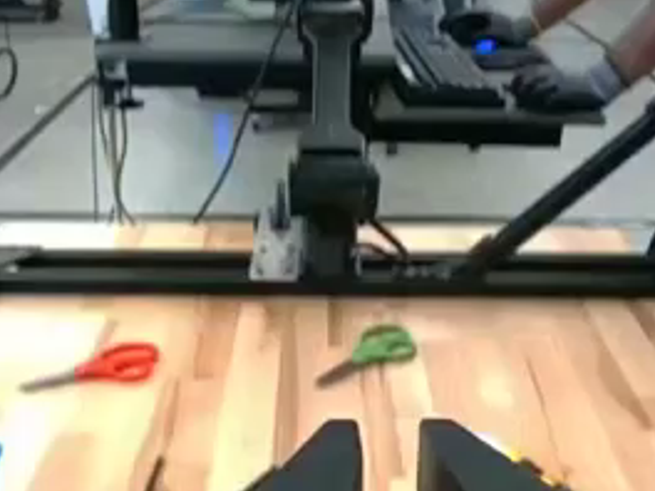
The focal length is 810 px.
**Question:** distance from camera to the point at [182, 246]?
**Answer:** 91.1 cm.

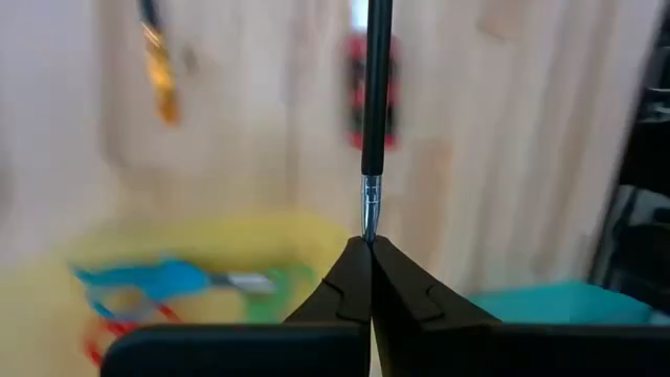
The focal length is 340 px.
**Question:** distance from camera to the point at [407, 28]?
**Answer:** 25.3 cm.

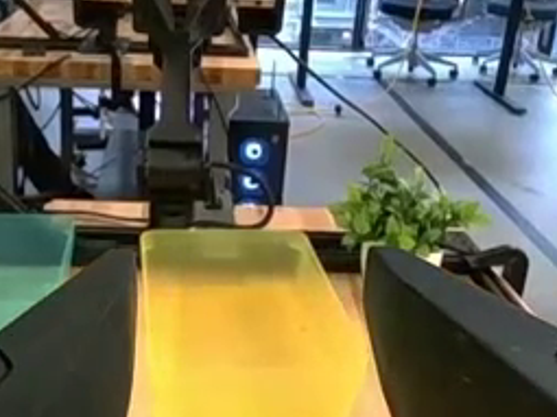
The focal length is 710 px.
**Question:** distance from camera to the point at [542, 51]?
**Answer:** 493.3 cm.

